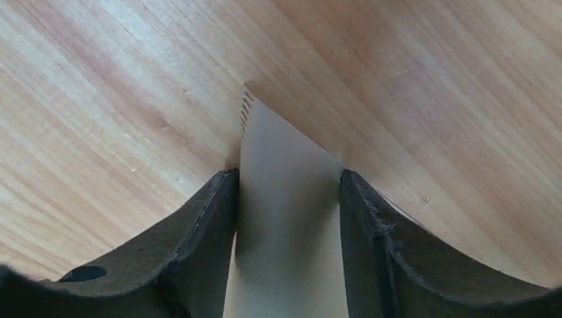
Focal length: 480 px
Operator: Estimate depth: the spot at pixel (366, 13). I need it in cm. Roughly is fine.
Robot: ~13 cm.
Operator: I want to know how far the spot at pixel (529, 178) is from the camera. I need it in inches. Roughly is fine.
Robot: ~6 in.
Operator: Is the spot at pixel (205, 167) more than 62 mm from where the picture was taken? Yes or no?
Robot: Yes.
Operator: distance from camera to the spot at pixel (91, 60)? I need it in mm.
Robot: ~135 mm.
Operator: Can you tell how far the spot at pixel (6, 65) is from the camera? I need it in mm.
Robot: ~137 mm.
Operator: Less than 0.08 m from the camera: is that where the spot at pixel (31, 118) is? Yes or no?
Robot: No.
